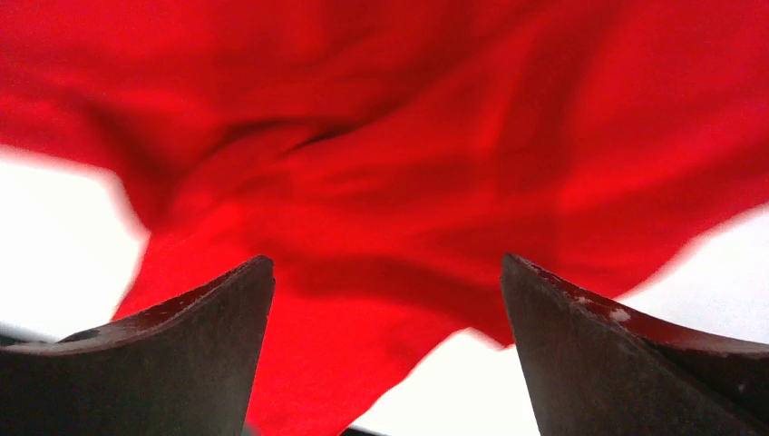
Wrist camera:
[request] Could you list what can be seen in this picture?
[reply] Red cloth, two dark gripper fingers, white surface
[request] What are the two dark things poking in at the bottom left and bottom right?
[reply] The gripper's fingers
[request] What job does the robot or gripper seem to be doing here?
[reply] It seems to be handling or getting ready to grasp a piece of red fabric.
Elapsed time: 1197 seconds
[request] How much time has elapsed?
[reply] 1197 seconds
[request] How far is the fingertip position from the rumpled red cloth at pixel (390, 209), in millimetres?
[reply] 42 millimetres.
